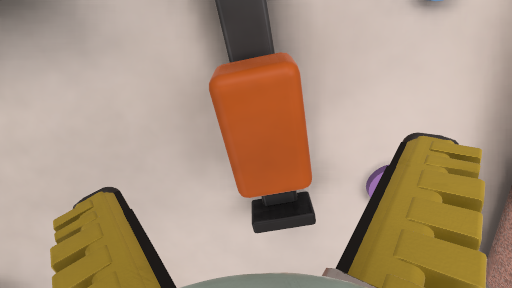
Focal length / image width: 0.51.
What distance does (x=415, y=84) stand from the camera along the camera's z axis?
0.802 feet

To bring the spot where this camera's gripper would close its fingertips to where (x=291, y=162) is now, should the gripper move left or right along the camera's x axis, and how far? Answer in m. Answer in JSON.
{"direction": "right", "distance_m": 0.022}

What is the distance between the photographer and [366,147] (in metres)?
0.275

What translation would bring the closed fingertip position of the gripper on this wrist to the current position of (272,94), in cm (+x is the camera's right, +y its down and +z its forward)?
(0.8, -4.8, 3.9)

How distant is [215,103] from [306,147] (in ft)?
0.213

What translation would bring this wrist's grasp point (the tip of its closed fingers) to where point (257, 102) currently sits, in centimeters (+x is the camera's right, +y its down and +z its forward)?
(-0.1, -4.4, 4.1)

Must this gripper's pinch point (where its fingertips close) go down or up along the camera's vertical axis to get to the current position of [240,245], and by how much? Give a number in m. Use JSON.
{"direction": "down", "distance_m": 0.108}

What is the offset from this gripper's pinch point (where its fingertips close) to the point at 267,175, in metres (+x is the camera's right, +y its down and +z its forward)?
(0.006, 0.001, 0.066)

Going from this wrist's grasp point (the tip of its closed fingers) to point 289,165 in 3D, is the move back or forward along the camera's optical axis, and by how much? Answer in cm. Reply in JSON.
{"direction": "forward", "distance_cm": 6.3}

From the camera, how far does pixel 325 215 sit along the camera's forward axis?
12.54 inches

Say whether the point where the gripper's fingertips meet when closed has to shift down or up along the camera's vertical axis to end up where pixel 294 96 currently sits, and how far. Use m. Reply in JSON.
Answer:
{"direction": "up", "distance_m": 0.048}

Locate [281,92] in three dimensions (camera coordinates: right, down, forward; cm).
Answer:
(1.5, -3.0, 15.5)

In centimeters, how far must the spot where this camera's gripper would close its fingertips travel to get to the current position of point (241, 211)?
20.6

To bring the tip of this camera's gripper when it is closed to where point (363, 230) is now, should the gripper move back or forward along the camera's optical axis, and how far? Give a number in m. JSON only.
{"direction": "back", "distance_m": 0.046}

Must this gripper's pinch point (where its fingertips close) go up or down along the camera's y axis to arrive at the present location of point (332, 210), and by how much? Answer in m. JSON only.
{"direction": "down", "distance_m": 0.058}

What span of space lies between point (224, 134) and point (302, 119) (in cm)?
4.9

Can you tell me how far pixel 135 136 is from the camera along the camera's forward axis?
10.38 inches

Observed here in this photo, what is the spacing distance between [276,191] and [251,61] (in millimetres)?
89

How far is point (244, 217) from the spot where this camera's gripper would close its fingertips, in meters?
0.212

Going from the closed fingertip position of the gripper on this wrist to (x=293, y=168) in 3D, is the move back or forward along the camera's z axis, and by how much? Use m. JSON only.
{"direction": "forward", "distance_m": 0.064}
